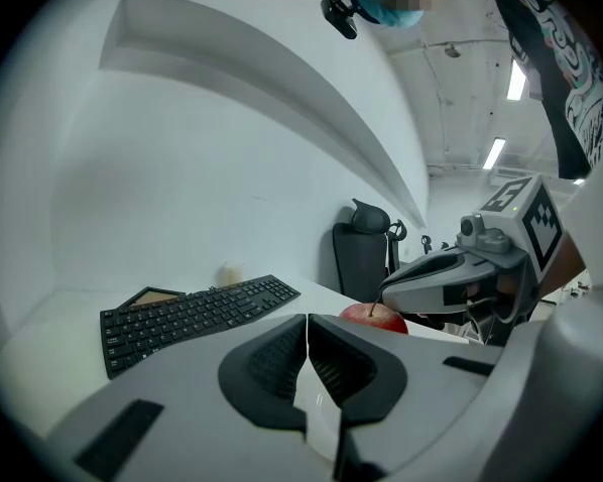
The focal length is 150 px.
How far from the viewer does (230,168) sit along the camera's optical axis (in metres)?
0.40

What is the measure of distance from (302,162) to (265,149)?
0.17m

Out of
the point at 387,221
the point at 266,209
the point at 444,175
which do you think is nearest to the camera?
the point at 266,209

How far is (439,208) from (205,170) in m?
4.96

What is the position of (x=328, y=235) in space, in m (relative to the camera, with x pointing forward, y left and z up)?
(0.748, -0.133, 0.028)

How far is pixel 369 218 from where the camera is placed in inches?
32.21

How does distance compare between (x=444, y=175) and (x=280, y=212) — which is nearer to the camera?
(x=280, y=212)

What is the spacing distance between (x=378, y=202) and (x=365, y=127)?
675 mm

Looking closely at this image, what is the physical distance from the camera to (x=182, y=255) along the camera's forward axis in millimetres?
347

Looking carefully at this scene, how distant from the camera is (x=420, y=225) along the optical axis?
124.68 inches

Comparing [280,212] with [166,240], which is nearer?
[166,240]

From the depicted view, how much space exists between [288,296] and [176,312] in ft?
0.88

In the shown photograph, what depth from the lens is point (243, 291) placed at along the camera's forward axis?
36.3cm

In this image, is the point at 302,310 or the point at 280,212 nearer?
the point at 302,310

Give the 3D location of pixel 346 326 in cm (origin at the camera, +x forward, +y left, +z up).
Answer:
(8.2, -2.6, -5.1)

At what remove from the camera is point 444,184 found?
120.46 inches

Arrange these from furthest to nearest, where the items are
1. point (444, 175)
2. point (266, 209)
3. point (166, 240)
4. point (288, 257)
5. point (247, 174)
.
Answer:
point (444, 175) > point (288, 257) > point (266, 209) > point (247, 174) > point (166, 240)

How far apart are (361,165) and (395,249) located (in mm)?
733

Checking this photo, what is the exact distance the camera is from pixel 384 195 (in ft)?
4.06

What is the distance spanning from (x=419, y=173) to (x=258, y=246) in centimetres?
260.1

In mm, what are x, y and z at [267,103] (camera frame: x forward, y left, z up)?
(426, 124, 485)

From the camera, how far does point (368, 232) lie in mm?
846

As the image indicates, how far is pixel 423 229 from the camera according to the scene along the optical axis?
11.563 feet
